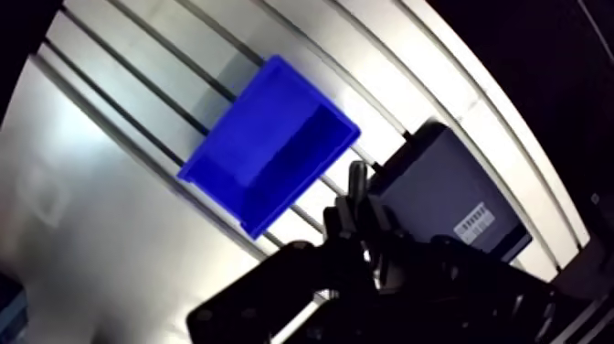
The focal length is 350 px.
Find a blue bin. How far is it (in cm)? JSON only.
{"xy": [282, 134], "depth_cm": 38.1}
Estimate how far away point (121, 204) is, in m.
0.411
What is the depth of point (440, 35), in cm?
33.6
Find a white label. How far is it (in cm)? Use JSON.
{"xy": [478, 220], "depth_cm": 39.9}
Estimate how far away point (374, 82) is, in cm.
35.9
